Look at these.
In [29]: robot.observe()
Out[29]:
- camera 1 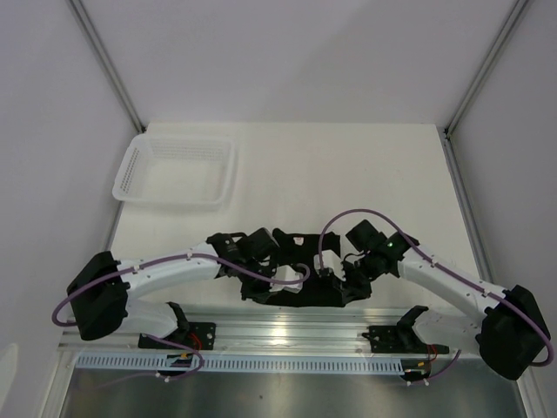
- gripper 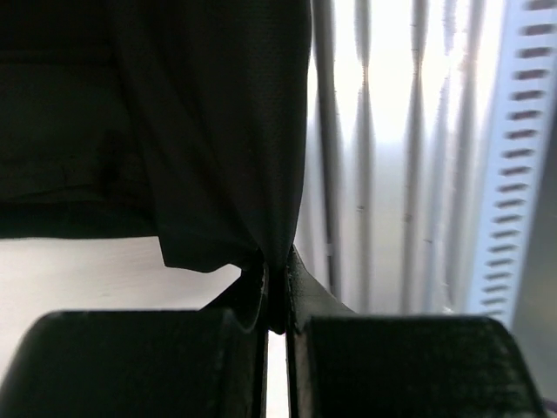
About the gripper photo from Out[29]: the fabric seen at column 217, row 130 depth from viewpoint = 0.152 metres
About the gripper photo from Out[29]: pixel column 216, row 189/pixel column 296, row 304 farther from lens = pixel column 216, row 189
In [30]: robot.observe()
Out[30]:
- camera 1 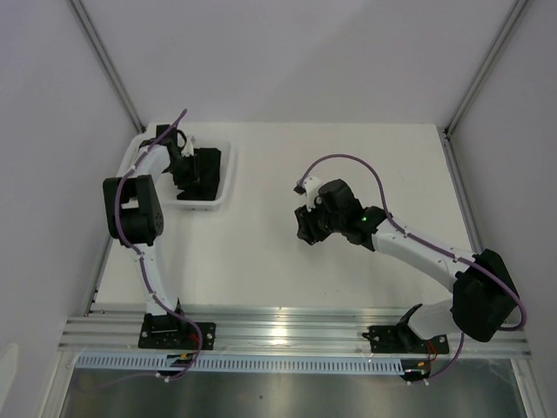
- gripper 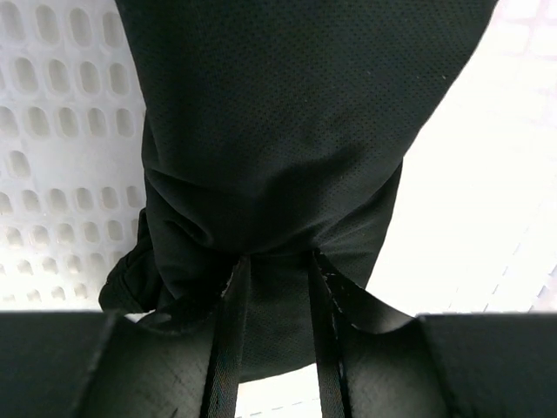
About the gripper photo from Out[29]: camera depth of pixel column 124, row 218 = 0.183 metres
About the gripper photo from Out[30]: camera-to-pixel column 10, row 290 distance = 0.149 metres
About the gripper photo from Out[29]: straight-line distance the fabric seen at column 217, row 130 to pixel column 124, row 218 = 0.076 metres
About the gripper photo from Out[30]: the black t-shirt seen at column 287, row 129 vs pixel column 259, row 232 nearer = the black t-shirt seen at column 287, row 129
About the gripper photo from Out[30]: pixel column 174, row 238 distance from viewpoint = 0.121 metres
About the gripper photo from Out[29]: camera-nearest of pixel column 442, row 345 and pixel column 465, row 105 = pixel column 442, row 345
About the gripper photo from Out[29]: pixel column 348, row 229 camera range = 0.210 metres
